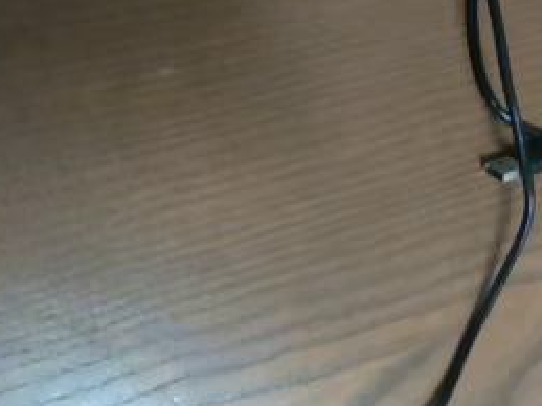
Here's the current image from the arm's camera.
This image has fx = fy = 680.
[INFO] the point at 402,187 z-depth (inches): 10.6
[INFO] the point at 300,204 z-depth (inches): 10.1
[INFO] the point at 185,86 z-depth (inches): 9.6
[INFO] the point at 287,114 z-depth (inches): 10.1
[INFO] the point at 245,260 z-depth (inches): 9.8
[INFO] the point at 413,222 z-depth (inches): 10.6
